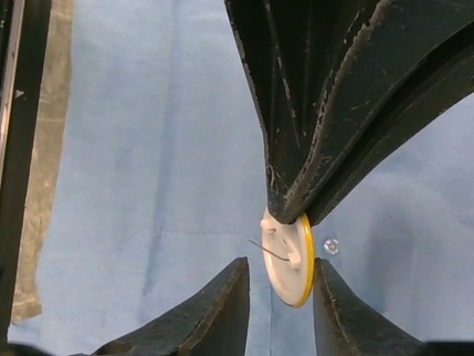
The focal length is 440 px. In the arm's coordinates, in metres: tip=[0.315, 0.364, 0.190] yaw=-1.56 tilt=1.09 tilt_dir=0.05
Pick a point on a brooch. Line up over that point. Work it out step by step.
Brooch: at (288, 258)
Spot straight below the gripper: (280, 269)
Error right in the picture ≈ 0.003 m
Error up in the picture ≈ 0.004 m
Picture right, in the arm's axes = (cos(yaw), sin(yaw)) = (cos(-1.56), sin(-1.56)) = (0.011, -1.000)
Picture up, in the arm's axes = (-sin(yaw), cos(yaw)) = (1.000, 0.011)
Move = error right × picture right + error up × picture up = 0.003 × (0.011, -1.000) + 0.004 × (1.000, 0.011) = (0.004, -0.003) m
Goal = tip + move = (0.315, 0.364) + (0.004, -0.003) = (0.319, 0.361) m
Length of the move = √(0.004² + (-0.003)²) = 0.005 m
Lined up to begin with (within 0.02 m)? 0.005 < 0.02, so yes
